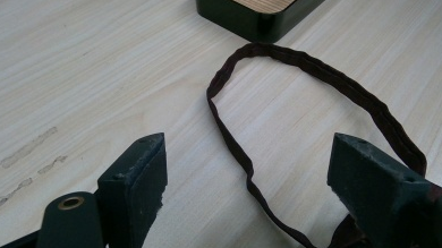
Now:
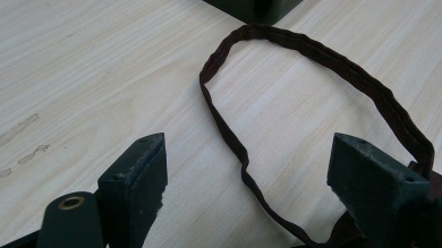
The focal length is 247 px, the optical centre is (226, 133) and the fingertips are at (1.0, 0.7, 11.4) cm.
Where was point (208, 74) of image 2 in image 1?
[214, 90]
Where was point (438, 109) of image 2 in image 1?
[431, 122]
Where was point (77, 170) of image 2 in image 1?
[93, 180]
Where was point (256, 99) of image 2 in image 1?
[260, 112]
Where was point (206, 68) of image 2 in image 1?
[213, 84]
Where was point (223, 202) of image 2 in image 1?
[230, 210]
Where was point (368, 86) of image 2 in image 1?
[365, 101]
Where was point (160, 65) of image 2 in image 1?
[169, 80]
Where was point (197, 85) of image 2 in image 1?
[205, 100]
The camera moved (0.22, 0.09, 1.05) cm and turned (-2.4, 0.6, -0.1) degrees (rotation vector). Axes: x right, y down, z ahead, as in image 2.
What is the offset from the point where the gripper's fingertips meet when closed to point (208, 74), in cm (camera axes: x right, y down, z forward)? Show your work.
In image 1: (214, 90)
Lens distortion: small
Corrected for the turn = (214, 90) rotated by (2.4, -0.6, 0.1) degrees = (211, 79)
Disparity in y = 79 - 74 = 5 px, too small to triangulate
Depth: about 17.4 cm
Right of the camera = (x - centre x) * depth / focal length = (208 - 226) * 17.4 / 247 = -1.3 cm
Down from the camera = (y - centre y) * depth / focal length = (74 - 133) * 17.4 / 247 = -4.2 cm
From the fingertips = (right, down, depth) - fingertips = (-1.3, -4.2, 17.4) - (1.0, 0.7, 11.4) = (-2.3, -4.9, 6.0) cm
Between the fingers? no
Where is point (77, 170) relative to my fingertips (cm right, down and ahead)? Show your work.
In image 1: (93, 180)
Lens distortion: small
Corrected for the turn = (93, 180) rotated by (2.4, -0.6, 0.1) degrees = (91, 169)
Disparity in x = 91 - 77 = 14 px
Pixels from centre = 91 - 226 = -135 px
Depth = (focal length * move right - pixels from centre * move ahead) / disparity = (247 * 0.22 - (-135) * 1.05) / 14 = (54.34 - (-141.75)) / 14 = 196.09 / 14 = 14.0 cm
Right of the camera = (x - centre x) * depth / focal length = (77 - 226) * 14.0 / 247 = -8.4 cm
Down from the camera = (y - centre y) * depth / focal length = (170 - 133) * 14.0 / 247 = 2.1 cm
From the fingertips = (right, down, depth) - fingertips = (-8.4, 2.1, 14.0) - (1.0, 0.7, 11.4) = (-9.4, 1.4, 2.6) cm
Between the fingers? no
